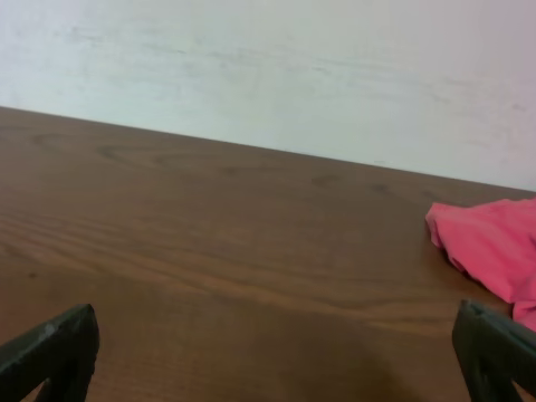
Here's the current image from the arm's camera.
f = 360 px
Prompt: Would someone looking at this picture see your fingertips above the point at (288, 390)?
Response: yes

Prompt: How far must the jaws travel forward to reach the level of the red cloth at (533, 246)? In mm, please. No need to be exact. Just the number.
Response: 291

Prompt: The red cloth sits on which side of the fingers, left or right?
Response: right

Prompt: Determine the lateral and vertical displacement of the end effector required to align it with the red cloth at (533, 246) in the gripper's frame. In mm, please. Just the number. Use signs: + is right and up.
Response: [303, -153]

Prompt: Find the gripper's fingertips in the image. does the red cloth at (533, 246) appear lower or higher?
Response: higher

